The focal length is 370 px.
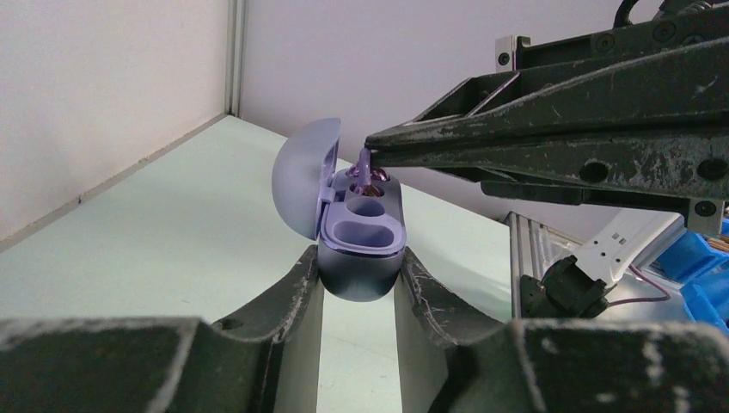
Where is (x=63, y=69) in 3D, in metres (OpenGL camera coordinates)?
(-0.405, 0.183, -0.488)

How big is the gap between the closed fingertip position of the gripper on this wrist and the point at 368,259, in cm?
3.7

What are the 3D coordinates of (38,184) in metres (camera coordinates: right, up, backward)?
(-0.464, 0.031, -0.517)

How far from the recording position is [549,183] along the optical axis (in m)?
0.141

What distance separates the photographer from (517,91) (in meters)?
0.164

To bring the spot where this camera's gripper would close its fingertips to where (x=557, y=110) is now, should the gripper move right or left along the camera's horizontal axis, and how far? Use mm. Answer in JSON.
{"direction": "right", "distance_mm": 63}

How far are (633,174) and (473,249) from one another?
64.8cm

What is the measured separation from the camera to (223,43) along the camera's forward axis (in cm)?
79.5

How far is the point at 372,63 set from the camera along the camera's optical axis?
0.780 meters

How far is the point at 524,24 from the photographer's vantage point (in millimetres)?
669

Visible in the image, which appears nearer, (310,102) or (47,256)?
(47,256)

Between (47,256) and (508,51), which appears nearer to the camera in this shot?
(508,51)

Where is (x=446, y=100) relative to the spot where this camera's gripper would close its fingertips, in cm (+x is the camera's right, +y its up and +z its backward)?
(3.8, 6.8, -2.2)

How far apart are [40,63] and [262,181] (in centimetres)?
36.0

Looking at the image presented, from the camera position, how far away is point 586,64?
0.476ft

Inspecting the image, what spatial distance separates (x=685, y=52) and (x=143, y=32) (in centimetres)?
70.0

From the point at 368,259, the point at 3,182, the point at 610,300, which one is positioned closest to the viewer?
the point at 368,259

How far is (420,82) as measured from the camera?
2.541ft

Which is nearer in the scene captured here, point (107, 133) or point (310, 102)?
point (107, 133)

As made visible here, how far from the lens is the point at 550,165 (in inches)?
4.86

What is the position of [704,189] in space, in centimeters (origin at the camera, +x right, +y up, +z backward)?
(9.5, 0.5, -10.3)

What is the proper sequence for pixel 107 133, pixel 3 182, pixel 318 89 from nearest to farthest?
1. pixel 3 182
2. pixel 107 133
3. pixel 318 89

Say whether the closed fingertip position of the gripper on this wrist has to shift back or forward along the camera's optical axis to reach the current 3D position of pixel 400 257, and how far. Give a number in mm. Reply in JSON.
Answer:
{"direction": "back", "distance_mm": 32}

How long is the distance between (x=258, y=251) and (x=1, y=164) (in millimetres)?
337

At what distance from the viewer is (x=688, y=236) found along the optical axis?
79.2 cm

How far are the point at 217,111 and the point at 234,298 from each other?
52.9 cm

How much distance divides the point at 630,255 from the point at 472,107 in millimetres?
440
